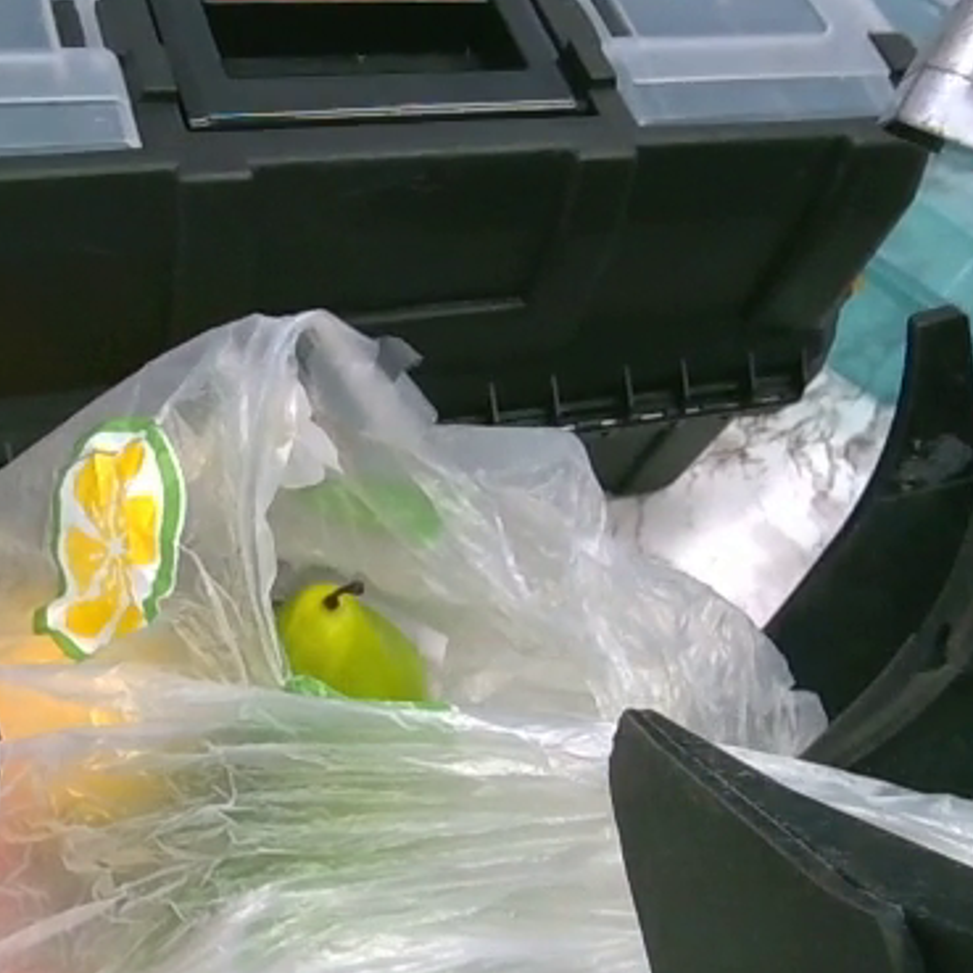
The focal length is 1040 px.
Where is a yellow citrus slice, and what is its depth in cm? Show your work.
Location: (117, 518)
Edges: (96, 651), (134, 419)
Size in pixels = √((134 − 96)² + (651 − 419)²) = 235 px
Actual size ≈ 4.8 cm
Distance = focal length × actual size ÷ size in pixels = 1040 × 4.8 ÷ 235 = 21.2 cm
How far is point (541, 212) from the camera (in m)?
0.312
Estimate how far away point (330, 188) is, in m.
0.282
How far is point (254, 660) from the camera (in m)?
0.197
